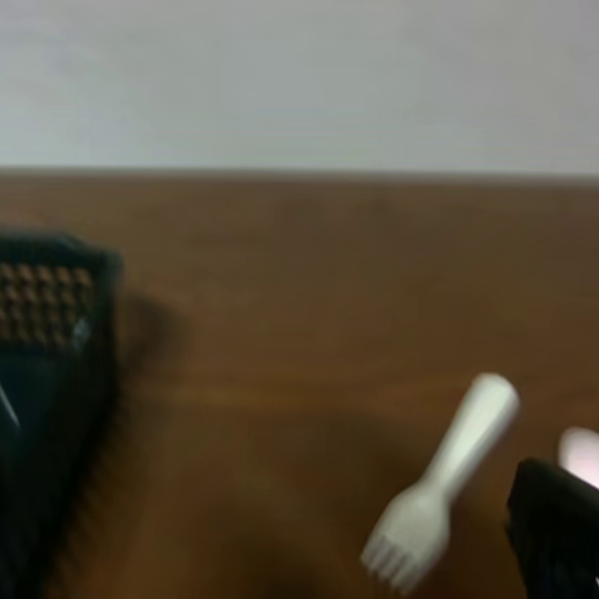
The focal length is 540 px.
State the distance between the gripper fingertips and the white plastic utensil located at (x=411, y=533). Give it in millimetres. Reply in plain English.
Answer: I estimate 196 millimeters.
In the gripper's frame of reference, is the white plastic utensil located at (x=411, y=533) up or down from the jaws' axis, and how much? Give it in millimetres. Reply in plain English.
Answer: Move 139 millimeters down.
